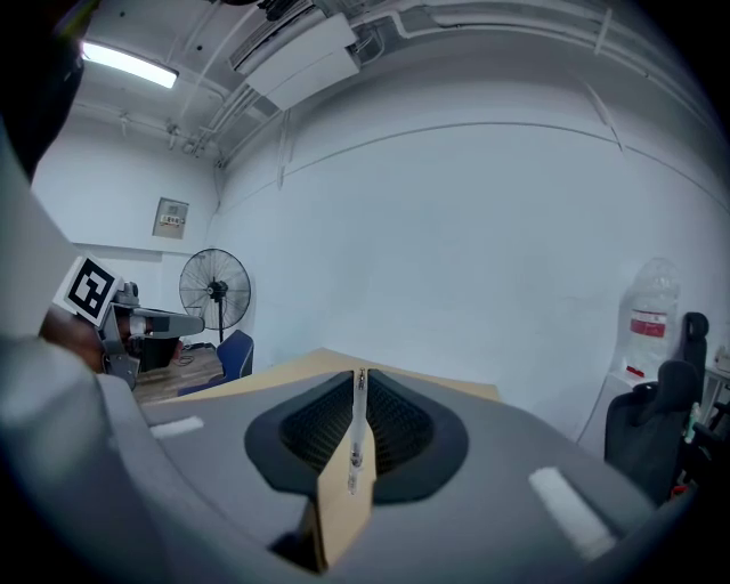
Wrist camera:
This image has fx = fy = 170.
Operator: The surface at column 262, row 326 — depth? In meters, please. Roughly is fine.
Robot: 1.35 m.
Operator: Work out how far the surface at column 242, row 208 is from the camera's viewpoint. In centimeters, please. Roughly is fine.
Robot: 160 cm.
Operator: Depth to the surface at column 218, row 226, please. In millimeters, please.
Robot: 1909 mm.
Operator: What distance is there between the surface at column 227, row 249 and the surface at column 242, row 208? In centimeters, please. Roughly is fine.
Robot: 52 cm.
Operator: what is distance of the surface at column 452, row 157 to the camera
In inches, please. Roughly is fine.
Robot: 28 in.
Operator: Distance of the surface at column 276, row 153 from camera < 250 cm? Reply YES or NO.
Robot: YES.
